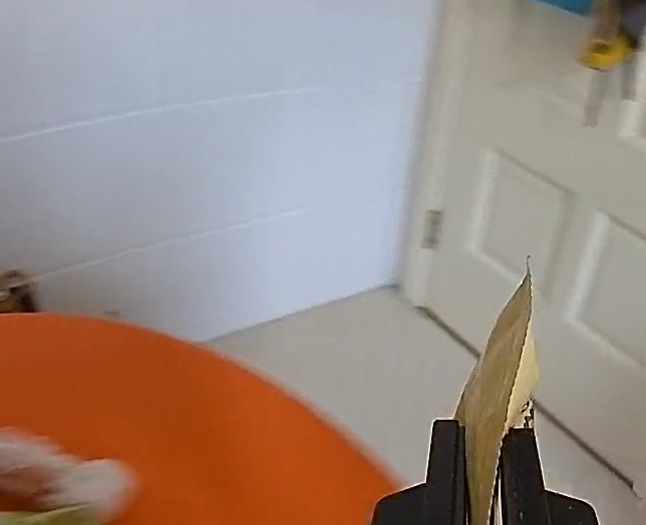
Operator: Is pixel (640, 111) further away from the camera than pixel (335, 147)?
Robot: No.
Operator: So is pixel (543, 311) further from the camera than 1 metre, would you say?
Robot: Yes.
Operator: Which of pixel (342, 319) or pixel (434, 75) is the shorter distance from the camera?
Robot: Pixel (434, 75).
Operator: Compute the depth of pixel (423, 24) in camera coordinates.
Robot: Approx. 1.24 metres.
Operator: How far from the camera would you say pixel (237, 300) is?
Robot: Approx. 1.40 metres.
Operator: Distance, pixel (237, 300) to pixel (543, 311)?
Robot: Approx. 0.72 metres.
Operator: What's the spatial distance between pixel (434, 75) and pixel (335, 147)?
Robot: Approx. 0.27 metres.
